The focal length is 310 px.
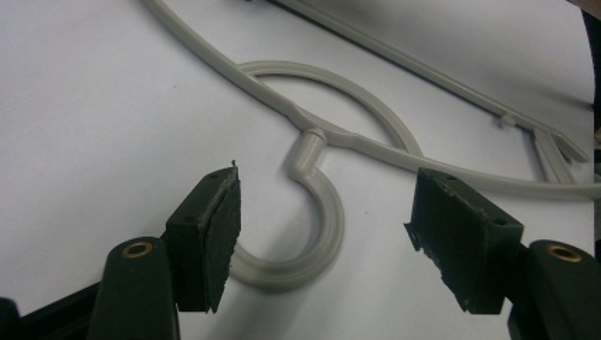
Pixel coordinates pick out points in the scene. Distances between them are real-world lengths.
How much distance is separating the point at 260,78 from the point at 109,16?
0.337 feet

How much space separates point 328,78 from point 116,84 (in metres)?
0.126

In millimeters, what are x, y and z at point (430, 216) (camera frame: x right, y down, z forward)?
(39, 14, 92)

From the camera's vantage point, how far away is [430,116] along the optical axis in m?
0.212

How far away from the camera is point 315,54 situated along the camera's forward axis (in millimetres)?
217

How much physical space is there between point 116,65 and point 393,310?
196 millimetres

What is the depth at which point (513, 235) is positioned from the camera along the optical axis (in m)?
0.068

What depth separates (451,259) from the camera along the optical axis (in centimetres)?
8.1

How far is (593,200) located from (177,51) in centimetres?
28.9

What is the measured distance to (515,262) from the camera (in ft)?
0.225

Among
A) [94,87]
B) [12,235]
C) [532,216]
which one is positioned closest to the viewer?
[12,235]

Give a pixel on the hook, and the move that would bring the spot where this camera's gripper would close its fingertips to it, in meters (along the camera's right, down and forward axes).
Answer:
(332, 231), offset (0.006, 0.023, 0.041)

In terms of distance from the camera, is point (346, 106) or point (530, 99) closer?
point (346, 106)

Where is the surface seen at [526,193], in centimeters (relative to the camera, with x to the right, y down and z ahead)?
(14.0, 1.4, 18.9)

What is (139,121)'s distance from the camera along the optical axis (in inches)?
6.32

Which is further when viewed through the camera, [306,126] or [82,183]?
[306,126]

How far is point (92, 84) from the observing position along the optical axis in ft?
0.542

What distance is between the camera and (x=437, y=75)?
0.228 m
